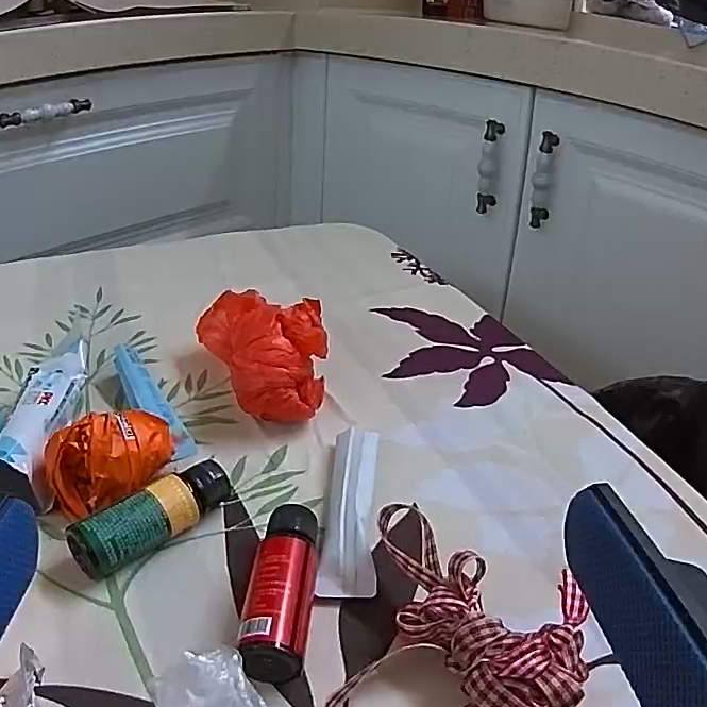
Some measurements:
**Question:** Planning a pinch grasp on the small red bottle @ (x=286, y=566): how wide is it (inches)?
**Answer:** 0.9 inches wide.

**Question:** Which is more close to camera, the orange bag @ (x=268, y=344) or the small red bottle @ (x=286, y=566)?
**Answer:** Closer: the small red bottle

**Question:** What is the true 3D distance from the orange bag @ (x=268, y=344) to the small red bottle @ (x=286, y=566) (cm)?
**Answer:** 12.4 centimetres

